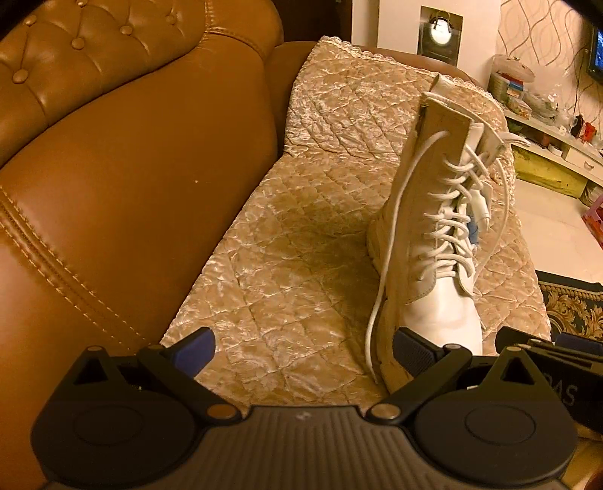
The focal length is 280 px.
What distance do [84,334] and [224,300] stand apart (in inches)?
6.49

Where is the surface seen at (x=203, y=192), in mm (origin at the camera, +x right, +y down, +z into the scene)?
(-141, -95, 351)

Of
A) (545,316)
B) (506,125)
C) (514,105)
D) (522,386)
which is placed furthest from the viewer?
(514,105)

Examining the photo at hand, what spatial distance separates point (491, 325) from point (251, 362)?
276mm

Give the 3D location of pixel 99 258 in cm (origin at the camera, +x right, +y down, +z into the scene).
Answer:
(-20.9, -0.5, 22.4)

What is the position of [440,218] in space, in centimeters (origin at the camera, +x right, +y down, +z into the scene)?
(10.4, -3.5, 20.0)

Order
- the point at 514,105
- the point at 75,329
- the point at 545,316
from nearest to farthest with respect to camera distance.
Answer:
1. the point at 75,329
2. the point at 545,316
3. the point at 514,105

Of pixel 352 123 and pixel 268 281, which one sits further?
pixel 352 123

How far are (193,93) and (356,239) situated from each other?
328 millimetres

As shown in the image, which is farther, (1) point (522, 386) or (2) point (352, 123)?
(2) point (352, 123)

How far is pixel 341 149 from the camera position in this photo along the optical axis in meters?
0.53

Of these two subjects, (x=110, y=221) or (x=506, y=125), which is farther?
(x=506, y=125)

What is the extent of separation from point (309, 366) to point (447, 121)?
9.57 inches

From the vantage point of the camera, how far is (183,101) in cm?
32.5

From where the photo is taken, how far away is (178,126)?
317 mm

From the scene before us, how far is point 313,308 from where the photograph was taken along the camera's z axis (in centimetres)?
30.2

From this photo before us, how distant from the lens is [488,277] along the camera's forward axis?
32.2 cm

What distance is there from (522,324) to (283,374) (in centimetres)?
30.0

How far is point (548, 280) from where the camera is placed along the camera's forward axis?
783mm

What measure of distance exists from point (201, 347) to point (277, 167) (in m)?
0.43

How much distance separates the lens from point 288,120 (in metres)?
0.51

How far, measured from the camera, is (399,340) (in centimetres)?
12.6

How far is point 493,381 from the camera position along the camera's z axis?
0.06 meters
